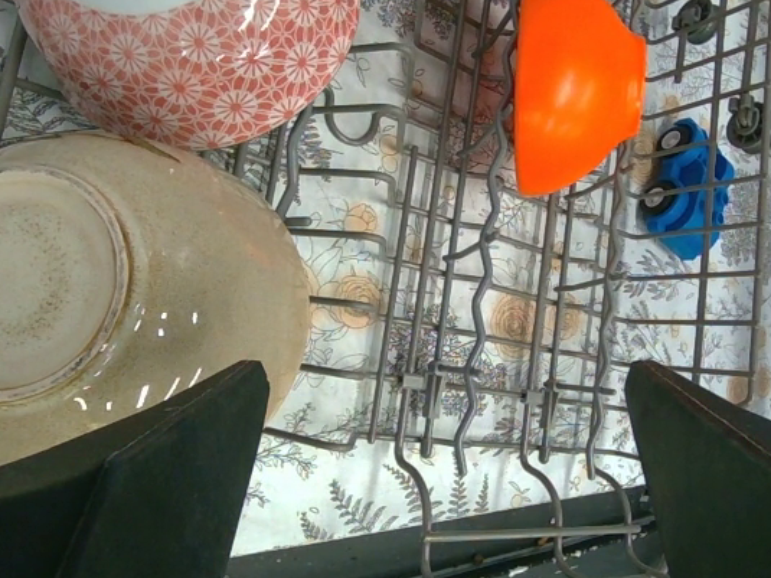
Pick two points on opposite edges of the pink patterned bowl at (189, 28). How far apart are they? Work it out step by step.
Physical size ≈ 9.7 cm
Edge pixels: (36, 42), (350, 42)
Size in the image = 350 - 36 = 314 px
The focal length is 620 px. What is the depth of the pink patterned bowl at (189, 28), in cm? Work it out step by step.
Depth = focal length × physical size / size in the image = 620 × 9.7 / 314 = 19.2 cm
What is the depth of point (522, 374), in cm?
36.9
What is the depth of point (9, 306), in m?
0.151
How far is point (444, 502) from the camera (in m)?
0.335
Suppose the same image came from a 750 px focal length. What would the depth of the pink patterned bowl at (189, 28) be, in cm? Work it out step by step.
Depth = focal length × physical size / size in the image = 750 × 9.7 / 314 = 23.2 cm
